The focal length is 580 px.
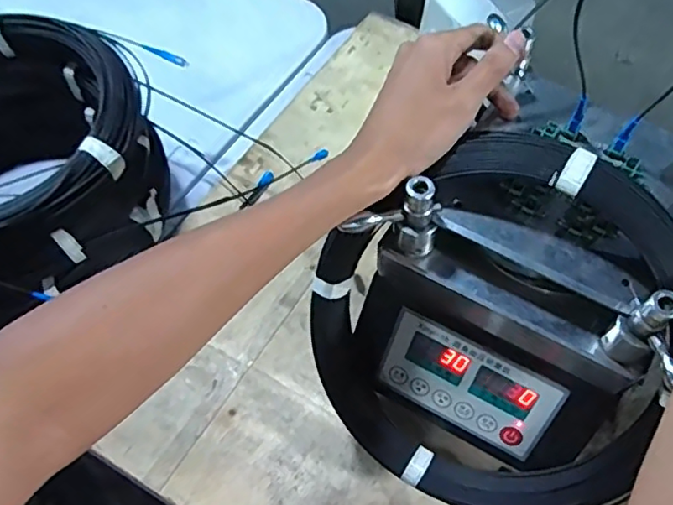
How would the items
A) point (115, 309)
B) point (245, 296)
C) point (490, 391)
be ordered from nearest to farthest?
point (115, 309) < point (245, 296) < point (490, 391)

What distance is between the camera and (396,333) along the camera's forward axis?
1.615ft

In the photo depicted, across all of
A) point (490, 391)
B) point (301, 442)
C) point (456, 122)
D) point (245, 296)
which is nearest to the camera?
point (245, 296)

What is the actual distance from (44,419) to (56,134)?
64.4 cm

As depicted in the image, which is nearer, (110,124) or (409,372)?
(409,372)

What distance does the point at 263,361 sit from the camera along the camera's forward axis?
2.150 feet

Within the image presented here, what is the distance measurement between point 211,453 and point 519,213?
0.402 metres

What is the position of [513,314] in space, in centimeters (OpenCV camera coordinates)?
(13.2, 4.8, 41.6)

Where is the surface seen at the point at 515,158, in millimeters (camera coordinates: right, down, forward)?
(123, -61, 396)

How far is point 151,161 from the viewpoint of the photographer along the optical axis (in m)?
0.682

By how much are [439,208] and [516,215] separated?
0.057m

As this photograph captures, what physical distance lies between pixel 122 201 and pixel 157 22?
0.495 m

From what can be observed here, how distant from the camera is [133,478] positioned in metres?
0.592

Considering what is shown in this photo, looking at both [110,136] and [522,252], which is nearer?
[522,252]

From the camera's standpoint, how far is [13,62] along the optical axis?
753 millimetres

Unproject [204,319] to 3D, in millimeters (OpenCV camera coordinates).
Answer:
(-79, 43, 356)

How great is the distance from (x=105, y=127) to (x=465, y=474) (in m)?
0.485

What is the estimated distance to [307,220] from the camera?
0.378 metres

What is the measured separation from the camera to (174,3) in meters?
1.041

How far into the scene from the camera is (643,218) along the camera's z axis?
39.4 centimetres

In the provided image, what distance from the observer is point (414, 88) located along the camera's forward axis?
0.415 metres

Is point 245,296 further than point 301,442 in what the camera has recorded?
No

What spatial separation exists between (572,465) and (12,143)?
783 mm
